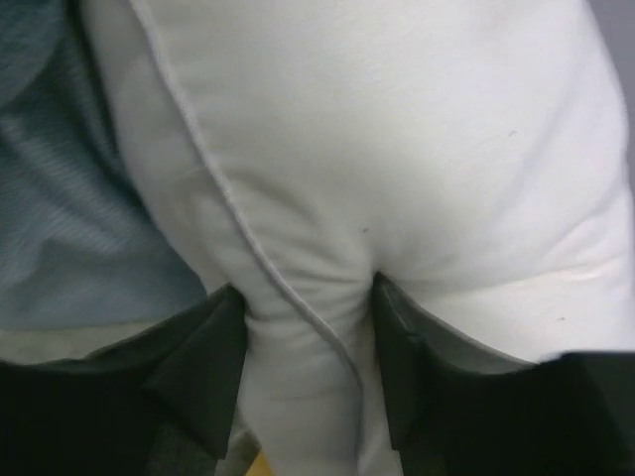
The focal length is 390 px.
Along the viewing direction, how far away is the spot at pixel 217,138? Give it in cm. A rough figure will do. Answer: around 11cm
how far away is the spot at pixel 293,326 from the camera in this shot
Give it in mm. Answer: around 126mm
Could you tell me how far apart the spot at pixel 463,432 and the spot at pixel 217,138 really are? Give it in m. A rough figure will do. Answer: around 0.09m
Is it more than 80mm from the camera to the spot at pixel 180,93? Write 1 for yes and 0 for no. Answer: 1
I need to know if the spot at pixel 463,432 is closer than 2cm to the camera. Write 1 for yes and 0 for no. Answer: 0
